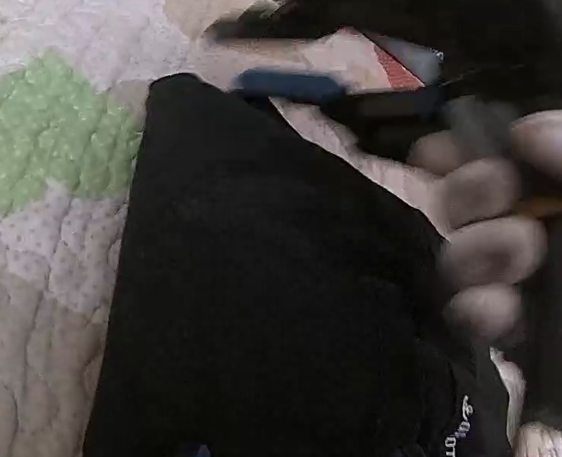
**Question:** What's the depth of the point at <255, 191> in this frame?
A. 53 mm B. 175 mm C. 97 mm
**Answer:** B

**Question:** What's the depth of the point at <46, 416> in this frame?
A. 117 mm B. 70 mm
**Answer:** A

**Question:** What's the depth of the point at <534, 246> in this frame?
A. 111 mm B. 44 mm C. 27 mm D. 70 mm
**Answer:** A

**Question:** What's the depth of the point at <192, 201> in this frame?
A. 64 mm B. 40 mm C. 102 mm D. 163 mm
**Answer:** D

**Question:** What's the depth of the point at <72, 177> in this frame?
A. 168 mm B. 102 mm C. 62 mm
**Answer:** A

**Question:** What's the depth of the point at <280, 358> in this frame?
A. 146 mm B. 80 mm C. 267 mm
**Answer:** A

